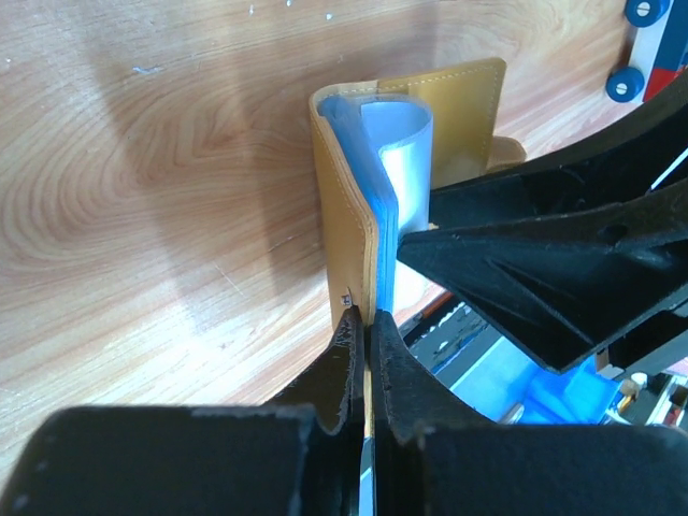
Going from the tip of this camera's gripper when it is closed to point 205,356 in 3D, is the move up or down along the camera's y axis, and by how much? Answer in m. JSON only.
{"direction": "down", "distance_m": 0.023}

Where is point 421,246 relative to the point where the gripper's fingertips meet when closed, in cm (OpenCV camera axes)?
(2.2, -2.3, 2.6)

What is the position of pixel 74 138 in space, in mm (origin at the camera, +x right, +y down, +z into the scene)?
(-72, -32, 128)

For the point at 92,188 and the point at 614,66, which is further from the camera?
the point at 614,66

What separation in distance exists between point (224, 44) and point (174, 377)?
5.10 inches

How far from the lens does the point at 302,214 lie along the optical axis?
20.2 centimetres

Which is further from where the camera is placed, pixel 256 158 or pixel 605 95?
pixel 605 95

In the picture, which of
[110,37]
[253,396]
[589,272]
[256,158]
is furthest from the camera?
[253,396]

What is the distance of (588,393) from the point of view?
0.759m

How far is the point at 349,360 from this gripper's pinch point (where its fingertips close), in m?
0.053

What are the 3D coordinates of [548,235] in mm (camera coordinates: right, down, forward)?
(67, -7, 147)

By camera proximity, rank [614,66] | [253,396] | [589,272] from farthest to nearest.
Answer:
[614,66]
[253,396]
[589,272]

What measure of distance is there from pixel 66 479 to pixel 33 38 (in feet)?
0.387

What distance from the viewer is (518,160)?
0.214m

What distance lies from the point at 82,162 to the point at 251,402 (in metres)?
0.149

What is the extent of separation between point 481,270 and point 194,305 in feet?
0.364

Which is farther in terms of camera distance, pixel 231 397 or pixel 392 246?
pixel 231 397

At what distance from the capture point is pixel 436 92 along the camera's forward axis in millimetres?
175

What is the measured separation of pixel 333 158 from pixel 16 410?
0.129m

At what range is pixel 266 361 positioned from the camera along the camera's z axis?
0.765 ft

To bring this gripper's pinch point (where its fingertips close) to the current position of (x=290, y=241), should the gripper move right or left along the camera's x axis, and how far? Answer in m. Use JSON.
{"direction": "left", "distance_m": 0.031}

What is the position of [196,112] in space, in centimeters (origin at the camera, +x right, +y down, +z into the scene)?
(-4.6, -4.5, 14.8)

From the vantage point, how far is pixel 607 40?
1.124ft

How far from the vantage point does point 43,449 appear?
33 mm

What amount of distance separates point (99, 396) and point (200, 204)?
0.079 meters

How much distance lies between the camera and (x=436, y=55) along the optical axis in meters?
0.214

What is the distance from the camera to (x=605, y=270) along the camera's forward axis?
5.64 inches
